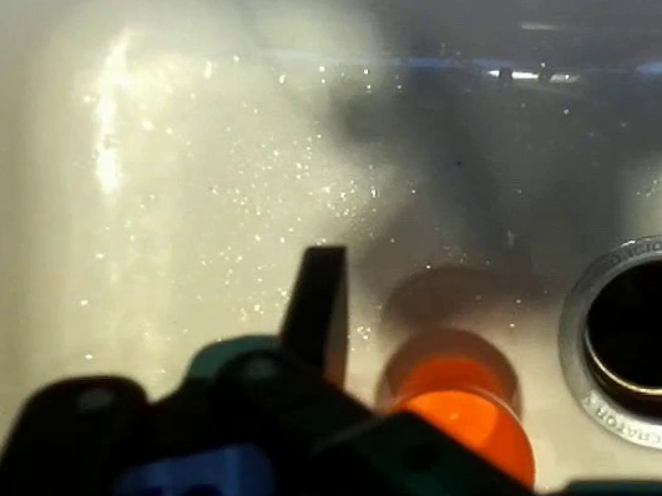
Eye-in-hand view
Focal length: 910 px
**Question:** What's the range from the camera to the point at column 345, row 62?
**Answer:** Around 0.465 m.

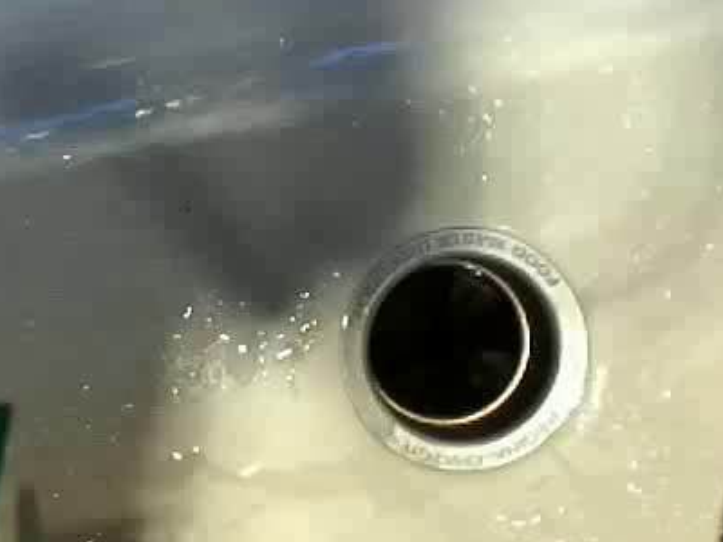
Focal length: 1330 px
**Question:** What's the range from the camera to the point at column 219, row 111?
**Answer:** Around 0.612 m.

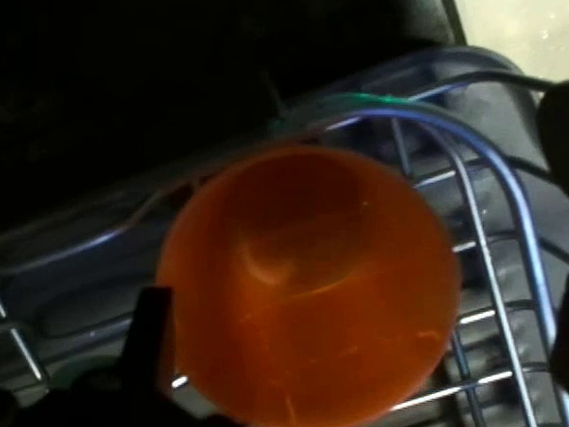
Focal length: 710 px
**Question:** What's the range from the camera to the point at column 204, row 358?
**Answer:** Around 0.195 m.

